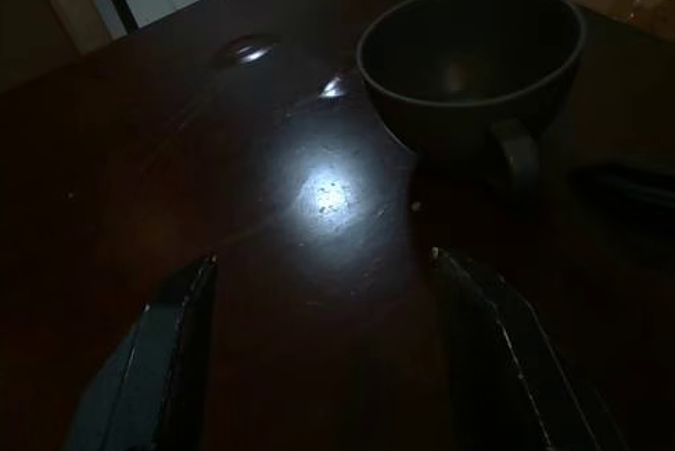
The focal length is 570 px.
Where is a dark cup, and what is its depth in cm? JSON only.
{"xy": [469, 68], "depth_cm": 28.1}
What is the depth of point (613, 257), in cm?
22.3
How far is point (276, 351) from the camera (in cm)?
23.8
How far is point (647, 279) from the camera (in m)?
0.214
